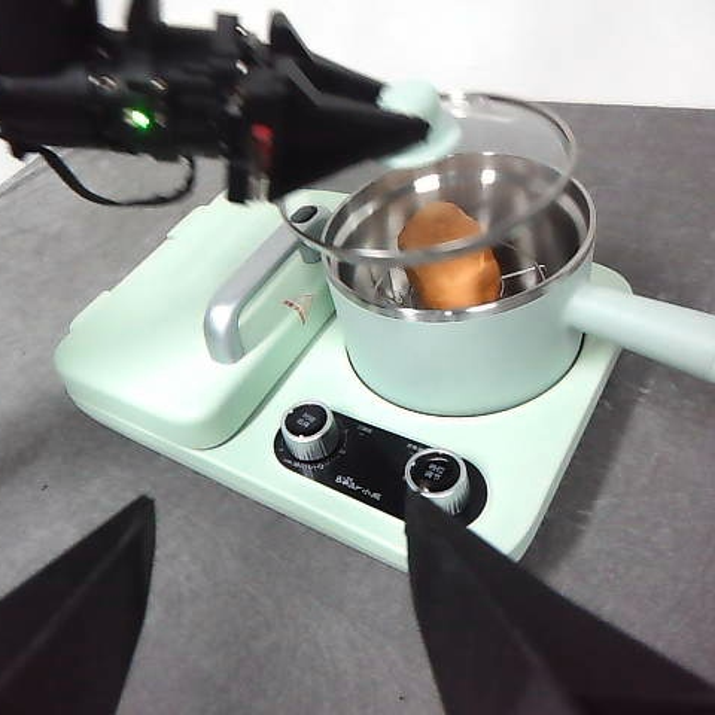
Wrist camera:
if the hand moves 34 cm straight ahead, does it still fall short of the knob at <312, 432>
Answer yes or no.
No
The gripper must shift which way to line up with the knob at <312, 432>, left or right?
Right
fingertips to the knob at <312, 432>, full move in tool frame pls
2.1 cm right / 11.4 cm down / 24.9 cm forward
